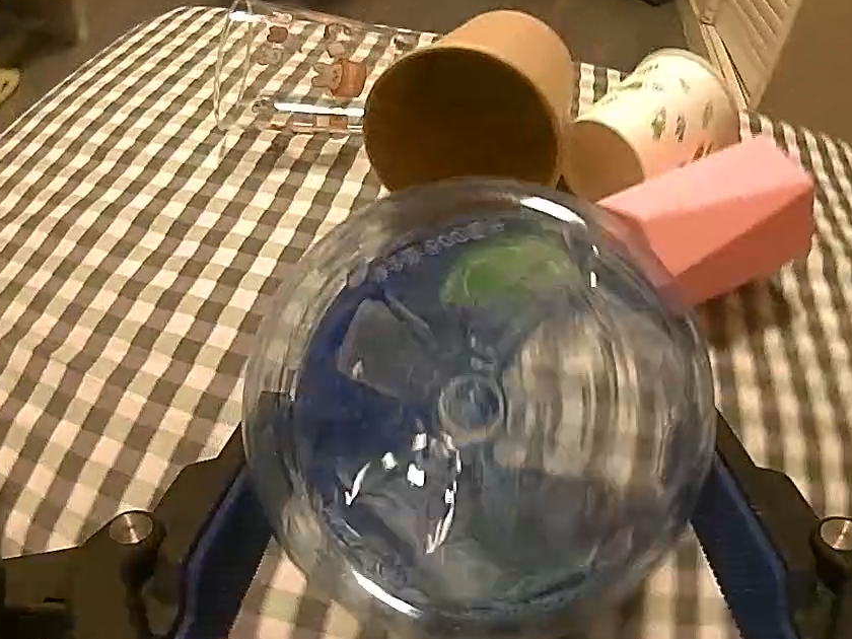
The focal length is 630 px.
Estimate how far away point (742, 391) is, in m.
0.236
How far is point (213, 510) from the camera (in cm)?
7.5
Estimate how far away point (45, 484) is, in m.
0.159
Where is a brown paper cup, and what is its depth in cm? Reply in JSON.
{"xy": [479, 100], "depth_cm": 30.2}
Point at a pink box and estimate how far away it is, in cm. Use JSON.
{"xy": [727, 220], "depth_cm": 23.9}
